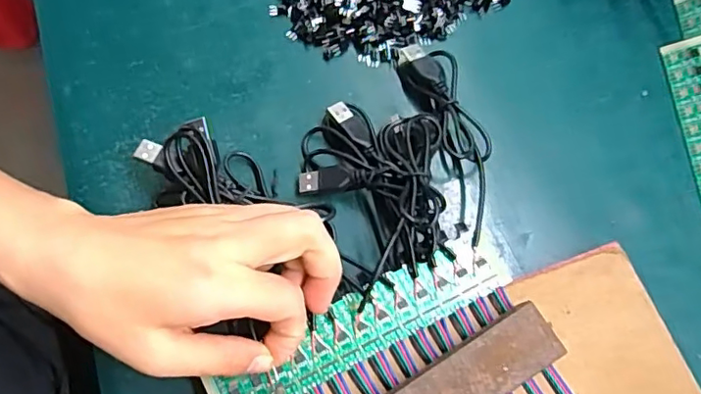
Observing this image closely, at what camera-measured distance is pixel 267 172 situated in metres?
0.333

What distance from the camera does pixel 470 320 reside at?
0.985ft

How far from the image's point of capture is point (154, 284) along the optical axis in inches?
9.01

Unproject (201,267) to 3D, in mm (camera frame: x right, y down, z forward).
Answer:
(-63, 30, 235)

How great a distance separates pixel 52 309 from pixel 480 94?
268 millimetres

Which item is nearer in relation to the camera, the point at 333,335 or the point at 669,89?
the point at 333,335

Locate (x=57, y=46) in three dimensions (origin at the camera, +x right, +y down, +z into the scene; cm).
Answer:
(-17.9, -9.2, 34.3)

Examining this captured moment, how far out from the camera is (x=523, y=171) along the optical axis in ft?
1.166

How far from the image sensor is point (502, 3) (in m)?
0.387

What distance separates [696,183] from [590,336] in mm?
124

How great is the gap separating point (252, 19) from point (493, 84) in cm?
15.6

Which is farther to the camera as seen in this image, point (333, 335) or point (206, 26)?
point (206, 26)

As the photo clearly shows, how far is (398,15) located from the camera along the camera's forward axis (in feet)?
1.202

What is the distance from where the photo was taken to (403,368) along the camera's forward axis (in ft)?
0.945

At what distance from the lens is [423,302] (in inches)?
11.83

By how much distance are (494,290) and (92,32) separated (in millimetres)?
281

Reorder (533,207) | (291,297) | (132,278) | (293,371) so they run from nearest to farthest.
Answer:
(132,278), (291,297), (293,371), (533,207)

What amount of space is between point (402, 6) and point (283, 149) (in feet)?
0.385

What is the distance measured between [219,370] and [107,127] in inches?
6.56

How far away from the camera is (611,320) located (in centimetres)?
30.7

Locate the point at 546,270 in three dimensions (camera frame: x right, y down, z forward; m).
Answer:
(0.103, 0.040, 0.315)

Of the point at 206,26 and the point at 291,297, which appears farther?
the point at 206,26

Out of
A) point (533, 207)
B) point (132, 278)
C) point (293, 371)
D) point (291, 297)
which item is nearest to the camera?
point (132, 278)
